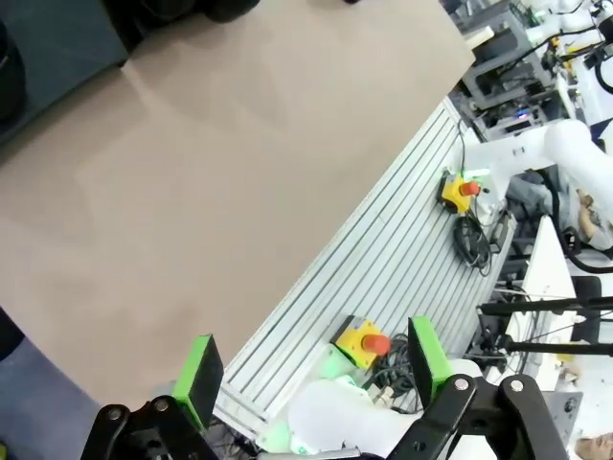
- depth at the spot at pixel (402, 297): 0.79 metres.
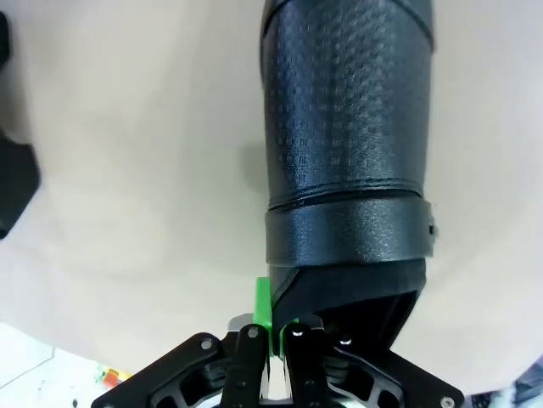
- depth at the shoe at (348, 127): 0.11 metres.
